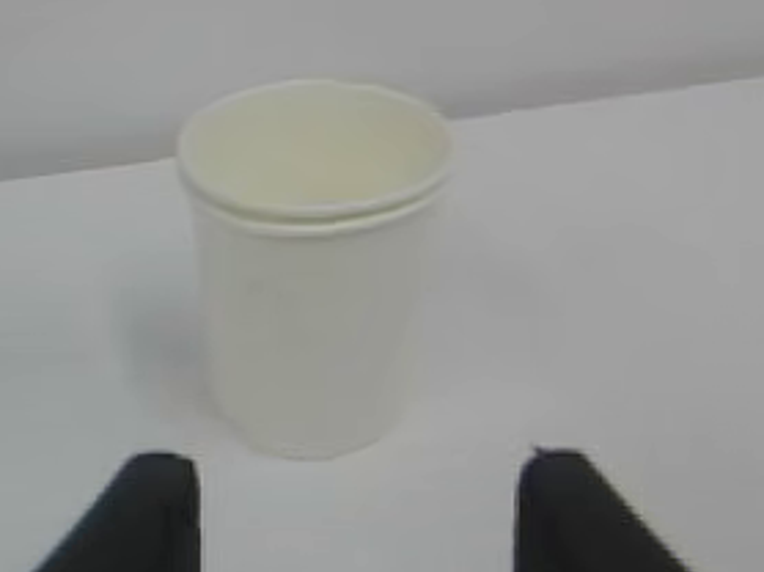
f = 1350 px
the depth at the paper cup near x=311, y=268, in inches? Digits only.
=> 13.1
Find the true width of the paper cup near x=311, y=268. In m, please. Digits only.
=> 0.058
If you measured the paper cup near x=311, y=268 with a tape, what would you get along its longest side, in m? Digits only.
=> 0.106
